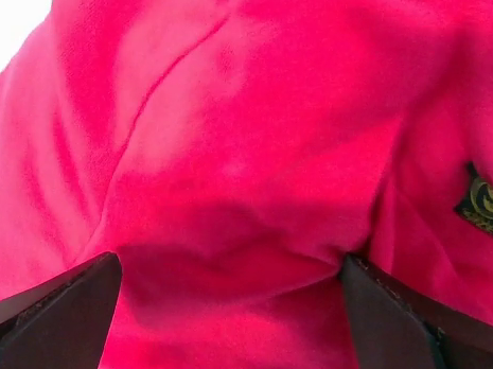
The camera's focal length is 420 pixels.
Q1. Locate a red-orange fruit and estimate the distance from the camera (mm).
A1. not in the image

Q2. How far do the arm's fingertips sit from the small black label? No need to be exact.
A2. 84mm

